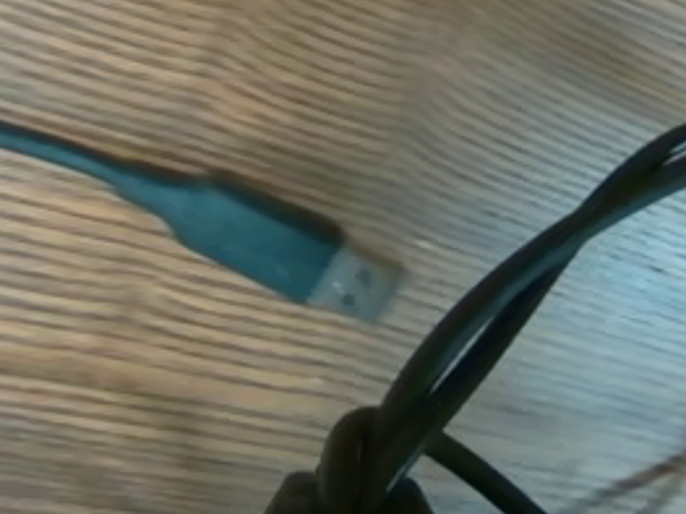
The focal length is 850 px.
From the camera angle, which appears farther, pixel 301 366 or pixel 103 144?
pixel 301 366

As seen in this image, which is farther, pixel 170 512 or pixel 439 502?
pixel 439 502

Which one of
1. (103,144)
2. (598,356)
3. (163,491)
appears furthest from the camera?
(598,356)

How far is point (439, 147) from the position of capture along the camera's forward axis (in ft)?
0.509

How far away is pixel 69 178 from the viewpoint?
0.451 ft

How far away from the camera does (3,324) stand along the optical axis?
0.465ft

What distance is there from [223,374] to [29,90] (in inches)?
2.37

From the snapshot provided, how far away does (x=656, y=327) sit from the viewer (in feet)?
0.604

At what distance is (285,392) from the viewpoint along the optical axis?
6.38 inches

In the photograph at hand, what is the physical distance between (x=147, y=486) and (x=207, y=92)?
7.4 centimetres

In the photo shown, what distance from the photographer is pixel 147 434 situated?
15.6 cm

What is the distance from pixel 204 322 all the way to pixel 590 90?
85 millimetres

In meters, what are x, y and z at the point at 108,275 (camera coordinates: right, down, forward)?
(-0.040, 0.003, 0.144)

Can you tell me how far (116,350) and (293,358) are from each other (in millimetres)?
32

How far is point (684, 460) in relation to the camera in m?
0.200

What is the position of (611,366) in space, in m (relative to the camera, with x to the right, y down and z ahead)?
(0.058, 0.024, 0.184)

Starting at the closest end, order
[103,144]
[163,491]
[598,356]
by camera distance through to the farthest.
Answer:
[103,144] < [163,491] < [598,356]

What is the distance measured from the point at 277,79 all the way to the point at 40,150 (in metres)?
0.040

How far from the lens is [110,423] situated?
15.3 centimetres

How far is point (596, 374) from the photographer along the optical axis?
0.183 m

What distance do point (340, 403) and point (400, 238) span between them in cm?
3.5

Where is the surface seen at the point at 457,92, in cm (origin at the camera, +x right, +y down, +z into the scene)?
(2.1, -3.0, 15.3)

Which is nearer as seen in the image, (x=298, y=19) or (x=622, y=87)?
(x=298, y=19)
